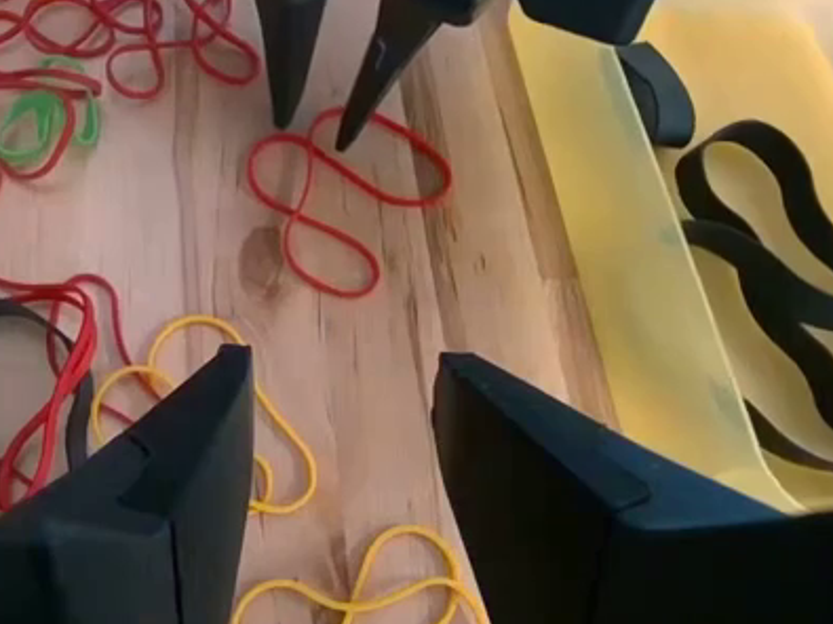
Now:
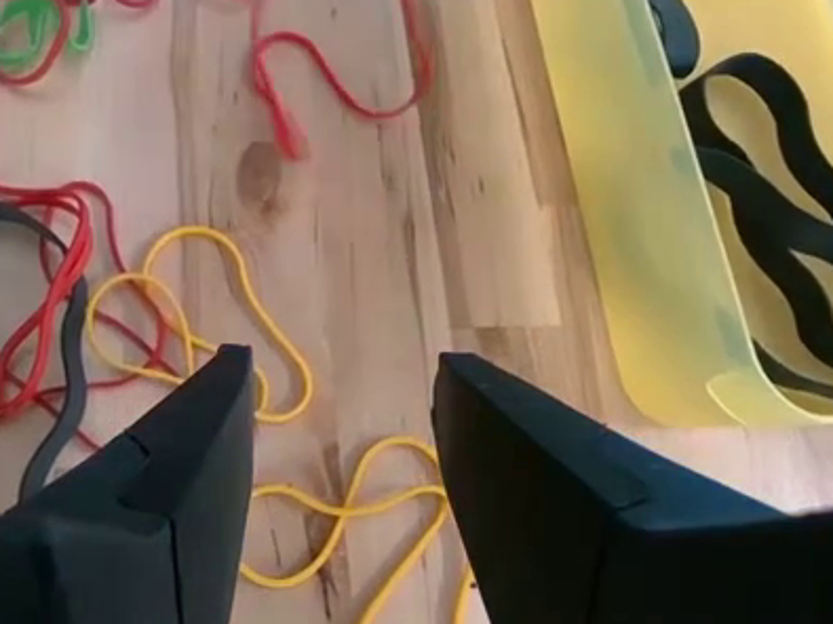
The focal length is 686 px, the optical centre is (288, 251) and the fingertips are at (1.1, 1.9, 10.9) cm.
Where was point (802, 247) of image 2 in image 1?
[814, 321]
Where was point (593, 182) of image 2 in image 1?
[593, 256]
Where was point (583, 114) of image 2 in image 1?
[579, 188]
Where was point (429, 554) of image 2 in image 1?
out of view
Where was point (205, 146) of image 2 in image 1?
[208, 235]
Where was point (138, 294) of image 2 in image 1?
[142, 386]
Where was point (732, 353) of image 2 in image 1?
[727, 422]
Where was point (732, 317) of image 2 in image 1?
[726, 386]
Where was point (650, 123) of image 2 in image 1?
[634, 189]
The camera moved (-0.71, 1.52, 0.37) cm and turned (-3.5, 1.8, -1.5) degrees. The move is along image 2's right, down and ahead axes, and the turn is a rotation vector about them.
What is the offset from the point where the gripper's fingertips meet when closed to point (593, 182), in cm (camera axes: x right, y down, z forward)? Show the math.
Match in image 1: (593, 256)
Lens distortion: small
Without the rotation = (593, 256) rotated by (3.5, -1.8, 1.5) degrees = (568, 222)
Shift in y = 222 - 182 = 40 px
Pixels from centre = 222 - 251 = -29 px
Depth = (focal length · move down - pixels from centre · move ahead) / shift = (686 · 1.52 - (-29) · 0.37) / 40 = (1042.72 - (-10.73)) / 40 = 1053.45 / 40 = 26.3 cm
Right of the camera = (x - centre x) · depth / focal length = (593 - 288) · 26.3 / 686 = 11.7 cm
Down from the camera = (y - centre y) · depth / focal length = (182 - 251) · 26.3 / 686 = -2.6 cm
From the fingertips = (right, down, depth) - fingertips = (11.7, -2.6, 26.3) - (1.1, 1.9, 10.9) = (10.6, -4.5, 15.4) cm
Between the fingers? no
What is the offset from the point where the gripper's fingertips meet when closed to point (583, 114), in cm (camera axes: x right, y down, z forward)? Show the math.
Match in image 1: (579, 188)
Lens distortion: small
Without the rotation = (579, 188) rotated by (3.5, -1.8, 1.5) degrees = (558, 154)
Shift in y = 154 - 114 = 40 px
Pixels from centre = 154 - 251 = -97 px
Depth = (focal length · move down - pixels from centre · move ahead) / shift = (686 · 1.52 - (-97) · 0.37) / 40 = (1042.72 - (-35.89)) / 40 = 1078.61 / 40 = 27.0 cm
Right of the camera = (x - centre x) · depth / focal length = (583 - 288) · 27.0 / 686 = 11.6 cm
Down from the camera = (y - centre y) · depth / focal length = (114 - 251) · 27.0 / 686 = -5.4 cm
From the fingertips = (right, down, depth) - fingertips = (11.6, -5.4, 27.0) - (1.1, 1.9, 10.9) = (10.5, -7.3, 16.1) cm
Between the fingers? no
